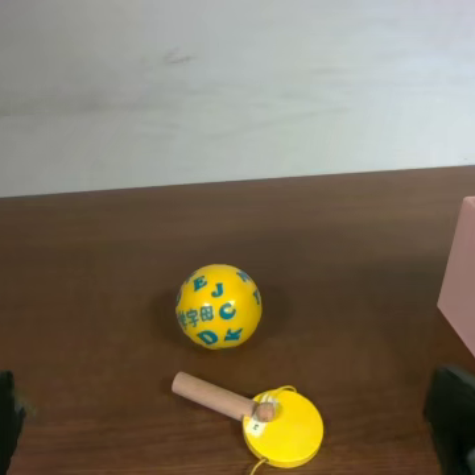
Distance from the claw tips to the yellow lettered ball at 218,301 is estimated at 20.7 centimeters.
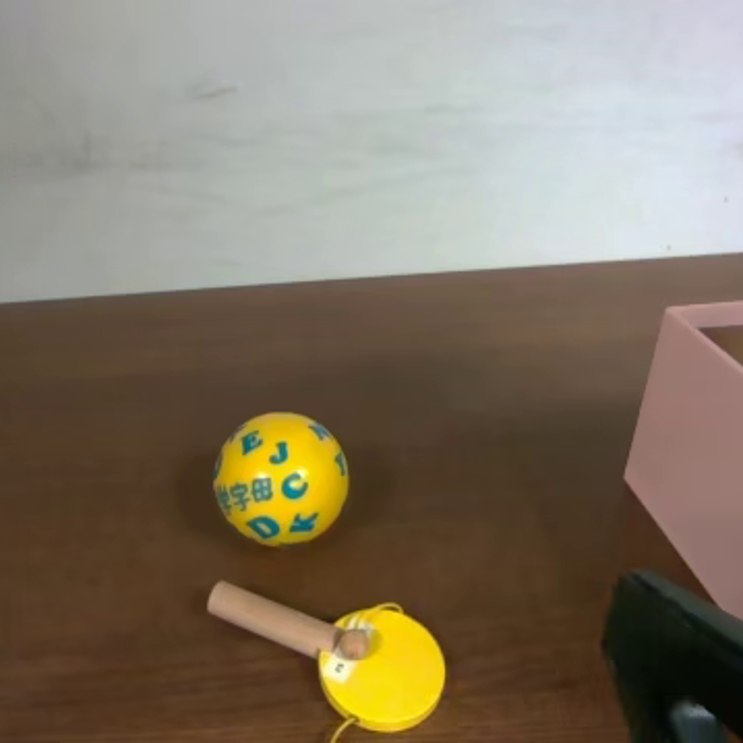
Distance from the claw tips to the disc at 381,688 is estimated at 18.6 centimeters.
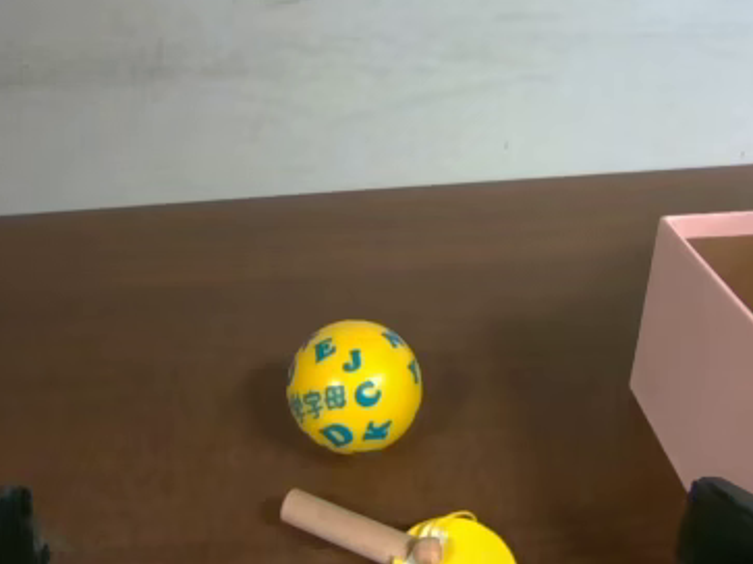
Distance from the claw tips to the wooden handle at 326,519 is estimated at 20.2 centimeters.
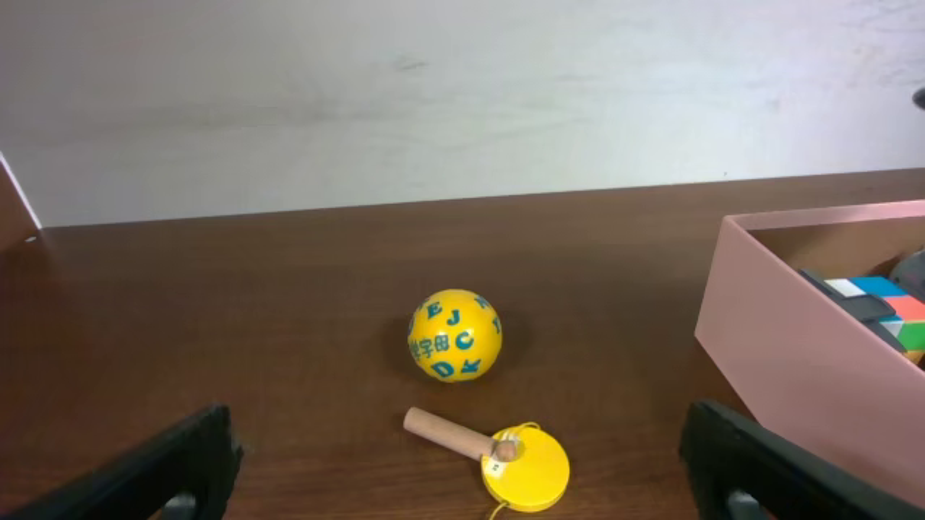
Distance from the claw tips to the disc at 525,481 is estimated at 18.6 centimeters.
